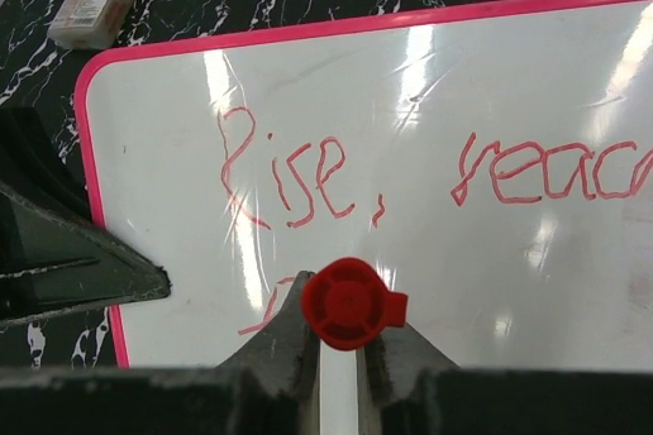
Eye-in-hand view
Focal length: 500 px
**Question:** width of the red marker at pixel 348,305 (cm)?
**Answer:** 1.6 centimeters.

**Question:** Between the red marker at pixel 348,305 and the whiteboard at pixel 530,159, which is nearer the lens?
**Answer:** The red marker.

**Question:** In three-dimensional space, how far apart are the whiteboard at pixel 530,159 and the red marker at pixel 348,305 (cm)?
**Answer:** 14.0 centimeters.

